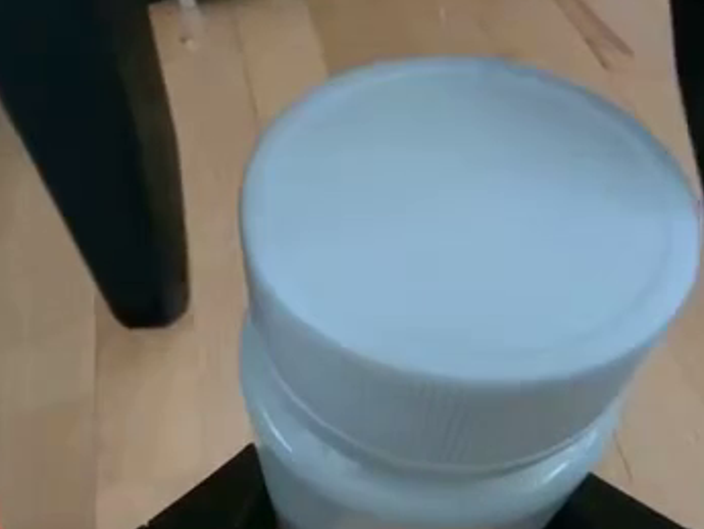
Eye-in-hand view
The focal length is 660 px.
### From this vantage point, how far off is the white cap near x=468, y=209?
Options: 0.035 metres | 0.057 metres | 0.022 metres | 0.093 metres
0.057 metres

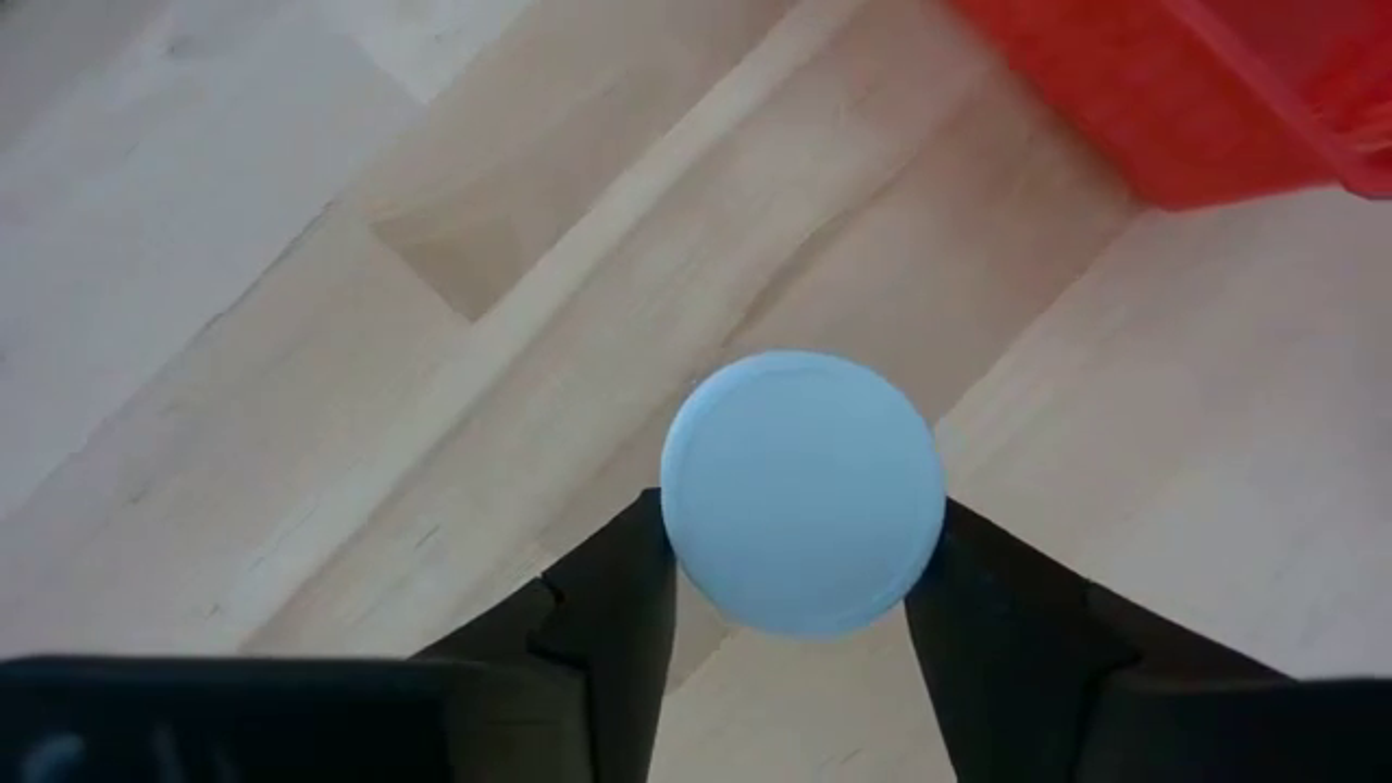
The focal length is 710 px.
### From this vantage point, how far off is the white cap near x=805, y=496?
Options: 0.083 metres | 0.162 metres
0.083 metres

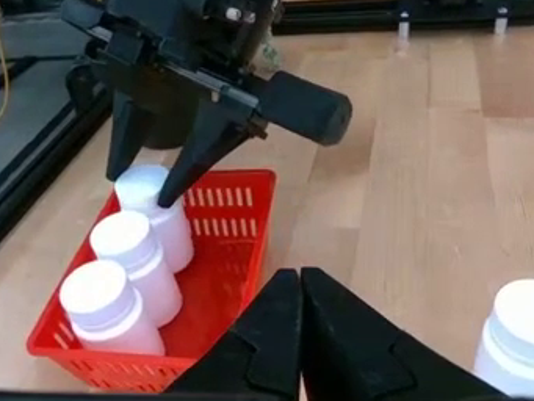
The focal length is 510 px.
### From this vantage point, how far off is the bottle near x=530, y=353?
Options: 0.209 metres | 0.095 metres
0.209 metres

